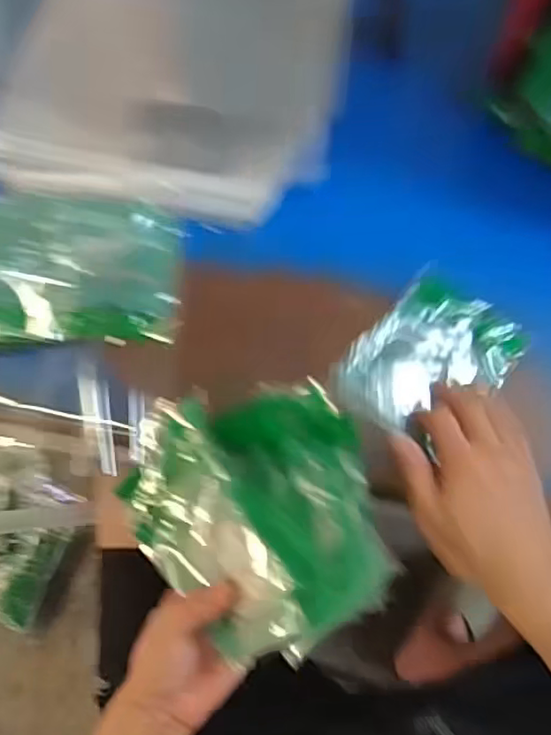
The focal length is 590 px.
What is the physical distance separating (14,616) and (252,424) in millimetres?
933

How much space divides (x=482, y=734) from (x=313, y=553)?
329 mm

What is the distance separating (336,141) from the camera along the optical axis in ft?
2.319

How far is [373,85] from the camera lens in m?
0.681

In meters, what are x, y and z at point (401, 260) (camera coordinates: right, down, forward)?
(0.148, -0.123, 0.710)

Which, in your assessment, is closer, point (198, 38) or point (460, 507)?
point (460, 507)

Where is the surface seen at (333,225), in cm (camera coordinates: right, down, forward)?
(7.0, -16.9, 73.5)

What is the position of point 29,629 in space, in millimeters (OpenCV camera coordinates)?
(-459, 489, 1064)

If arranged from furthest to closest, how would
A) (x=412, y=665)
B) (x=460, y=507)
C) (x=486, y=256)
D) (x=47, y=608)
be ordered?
(x=47, y=608), (x=412, y=665), (x=486, y=256), (x=460, y=507)

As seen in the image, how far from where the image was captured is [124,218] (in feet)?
1.825

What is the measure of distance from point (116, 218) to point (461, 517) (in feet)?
1.295

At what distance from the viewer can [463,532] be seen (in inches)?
14.81

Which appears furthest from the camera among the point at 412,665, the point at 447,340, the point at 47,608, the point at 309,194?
the point at 47,608

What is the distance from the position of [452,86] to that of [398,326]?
1.022ft

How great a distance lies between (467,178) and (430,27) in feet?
0.547

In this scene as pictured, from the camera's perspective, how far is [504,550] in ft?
1.180

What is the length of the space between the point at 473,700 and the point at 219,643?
0.304 meters

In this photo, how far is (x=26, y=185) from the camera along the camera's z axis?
1.953ft

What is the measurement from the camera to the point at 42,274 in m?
0.533

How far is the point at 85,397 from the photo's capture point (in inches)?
18.56

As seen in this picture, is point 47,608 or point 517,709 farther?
point 47,608

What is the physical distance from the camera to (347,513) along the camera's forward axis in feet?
1.171

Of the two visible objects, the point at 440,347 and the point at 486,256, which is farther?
the point at 486,256
